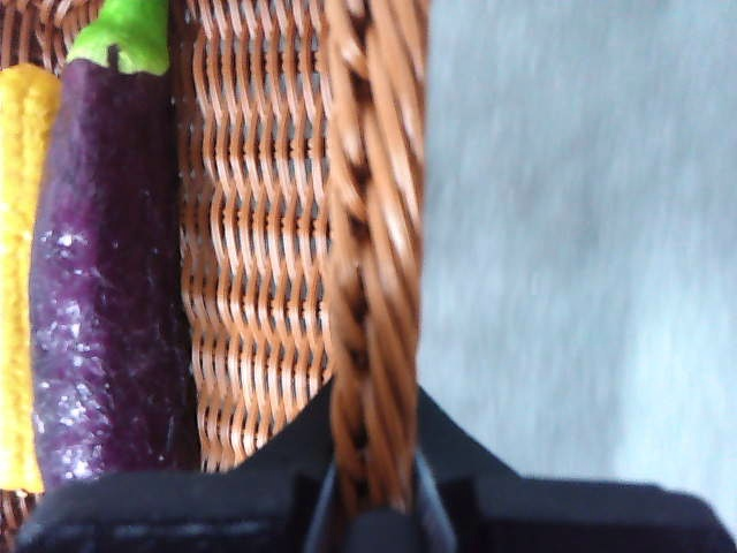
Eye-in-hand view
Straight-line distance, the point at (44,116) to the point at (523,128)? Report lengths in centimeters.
16.5 cm

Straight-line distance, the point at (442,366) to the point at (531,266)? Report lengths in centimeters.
4.9 cm

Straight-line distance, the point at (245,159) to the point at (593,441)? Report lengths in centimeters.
15.2 cm

